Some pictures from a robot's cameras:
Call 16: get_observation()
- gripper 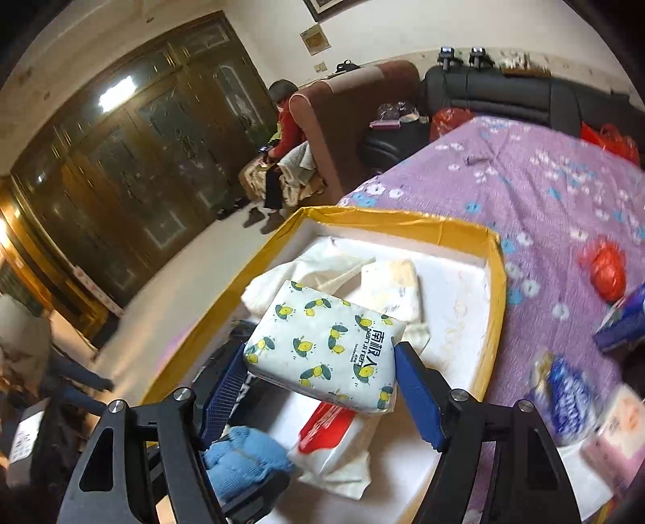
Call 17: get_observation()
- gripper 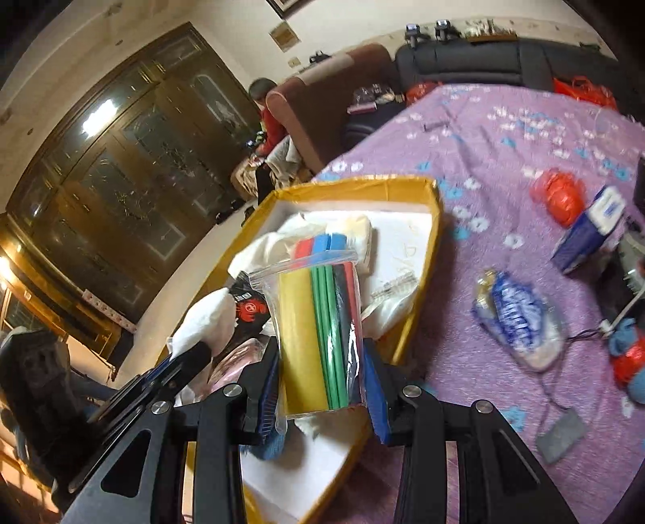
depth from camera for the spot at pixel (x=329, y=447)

5.8 inches

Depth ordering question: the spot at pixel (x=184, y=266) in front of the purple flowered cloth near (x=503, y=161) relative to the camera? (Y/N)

N

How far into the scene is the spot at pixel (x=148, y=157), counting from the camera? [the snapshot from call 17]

84.0 inches

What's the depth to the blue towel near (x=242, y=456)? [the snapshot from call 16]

4.6 inches

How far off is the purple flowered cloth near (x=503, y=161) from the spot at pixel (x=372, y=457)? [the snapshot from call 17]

13.6 inches

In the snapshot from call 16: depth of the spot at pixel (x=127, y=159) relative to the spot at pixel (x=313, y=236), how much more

64.0 inches

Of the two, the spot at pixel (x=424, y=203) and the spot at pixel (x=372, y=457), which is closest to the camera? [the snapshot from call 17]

the spot at pixel (x=372, y=457)

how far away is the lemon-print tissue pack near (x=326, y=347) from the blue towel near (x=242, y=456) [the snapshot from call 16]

3.5 inches

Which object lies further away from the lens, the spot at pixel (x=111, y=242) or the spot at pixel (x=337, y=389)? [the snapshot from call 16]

the spot at pixel (x=111, y=242)

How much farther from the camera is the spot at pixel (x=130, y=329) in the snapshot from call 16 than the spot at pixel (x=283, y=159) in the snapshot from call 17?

28.2 inches

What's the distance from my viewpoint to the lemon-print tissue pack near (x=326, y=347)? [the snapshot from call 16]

4.5 inches

